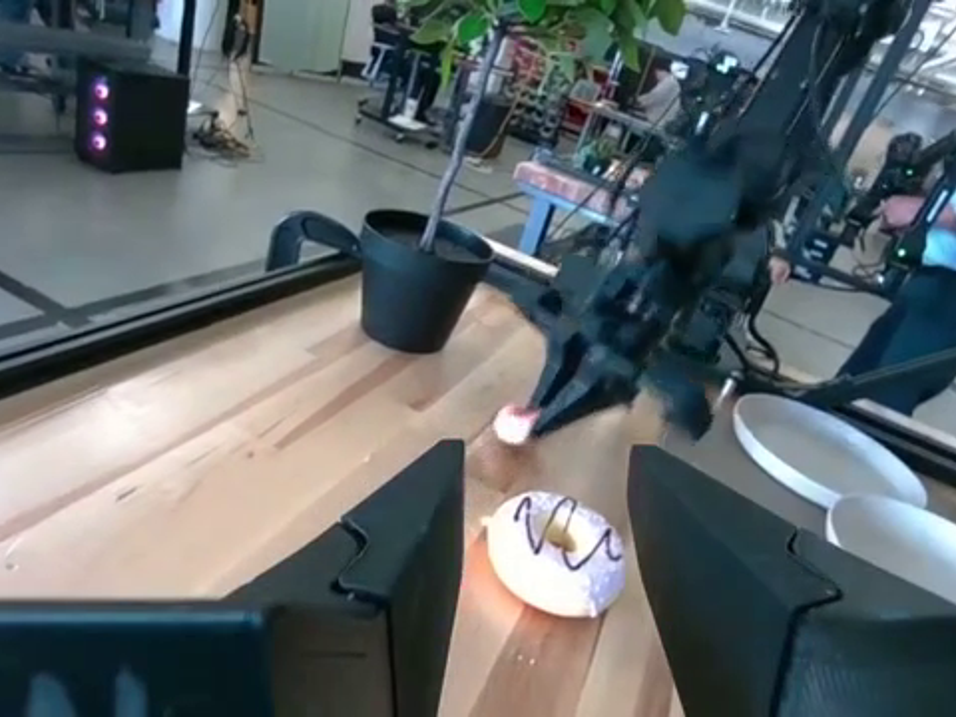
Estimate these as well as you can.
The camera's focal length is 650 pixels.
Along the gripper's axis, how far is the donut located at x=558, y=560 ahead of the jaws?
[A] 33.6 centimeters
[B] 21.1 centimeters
B
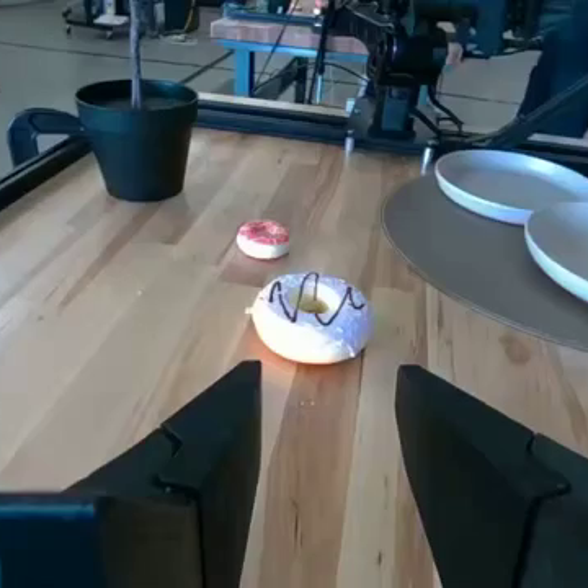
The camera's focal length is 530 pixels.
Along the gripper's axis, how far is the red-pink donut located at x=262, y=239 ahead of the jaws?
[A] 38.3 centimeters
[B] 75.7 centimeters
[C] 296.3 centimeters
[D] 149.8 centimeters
A
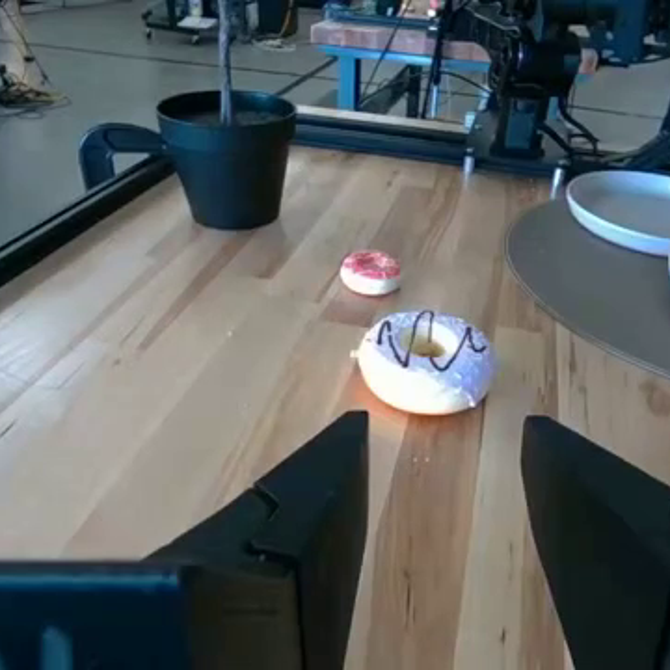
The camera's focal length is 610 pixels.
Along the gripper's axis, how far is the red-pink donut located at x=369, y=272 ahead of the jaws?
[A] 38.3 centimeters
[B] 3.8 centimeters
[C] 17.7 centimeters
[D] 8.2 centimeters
A
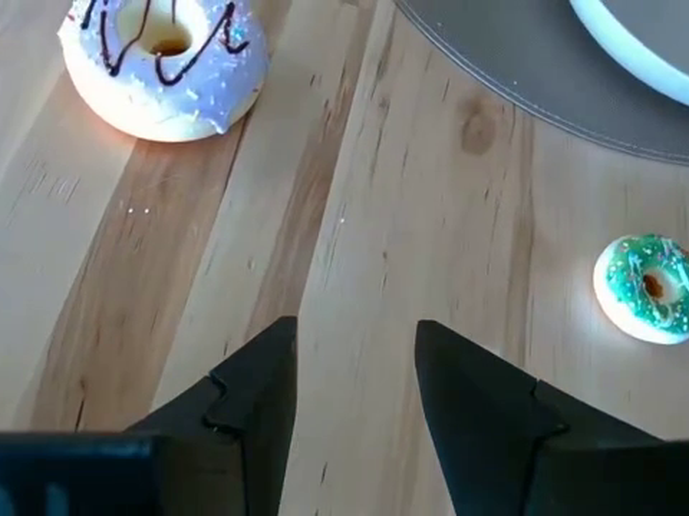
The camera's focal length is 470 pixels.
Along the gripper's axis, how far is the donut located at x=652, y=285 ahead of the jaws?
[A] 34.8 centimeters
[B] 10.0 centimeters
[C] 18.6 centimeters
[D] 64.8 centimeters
B
